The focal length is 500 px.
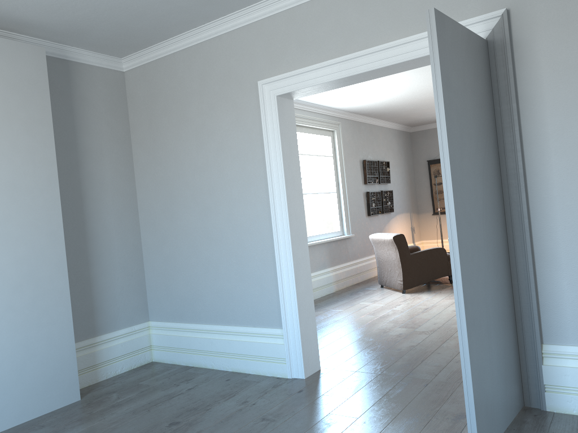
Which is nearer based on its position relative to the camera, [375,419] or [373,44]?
[375,419]

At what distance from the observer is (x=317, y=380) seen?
358 cm

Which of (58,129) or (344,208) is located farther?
(344,208)

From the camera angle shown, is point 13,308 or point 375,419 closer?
point 375,419

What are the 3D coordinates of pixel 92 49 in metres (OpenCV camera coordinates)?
(-1.64, -1.37, 4.19)

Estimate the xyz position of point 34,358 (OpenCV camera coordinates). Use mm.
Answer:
(-1737, 996, 3420)

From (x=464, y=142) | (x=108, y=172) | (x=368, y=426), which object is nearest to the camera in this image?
(x=464, y=142)

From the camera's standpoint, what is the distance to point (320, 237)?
7.25 meters

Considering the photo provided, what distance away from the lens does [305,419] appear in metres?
2.92

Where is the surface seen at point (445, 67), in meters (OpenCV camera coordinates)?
(0.72, -0.67, 2.30)

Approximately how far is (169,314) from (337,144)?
4328mm

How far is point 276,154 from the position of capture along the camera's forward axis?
3655 millimetres

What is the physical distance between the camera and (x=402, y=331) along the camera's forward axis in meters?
4.70

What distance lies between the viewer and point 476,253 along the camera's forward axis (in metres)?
2.42

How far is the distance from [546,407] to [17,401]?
3246mm

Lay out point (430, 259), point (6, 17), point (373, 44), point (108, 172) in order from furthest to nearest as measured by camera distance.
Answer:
point (430, 259)
point (108, 172)
point (6, 17)
point (373, 44)

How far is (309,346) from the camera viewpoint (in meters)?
3.72

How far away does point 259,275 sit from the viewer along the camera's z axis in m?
3.83

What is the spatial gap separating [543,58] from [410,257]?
165 inches

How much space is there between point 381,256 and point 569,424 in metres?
4.56

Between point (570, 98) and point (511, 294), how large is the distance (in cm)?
109

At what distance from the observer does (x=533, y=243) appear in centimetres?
274

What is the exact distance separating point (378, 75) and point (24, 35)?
2642mm
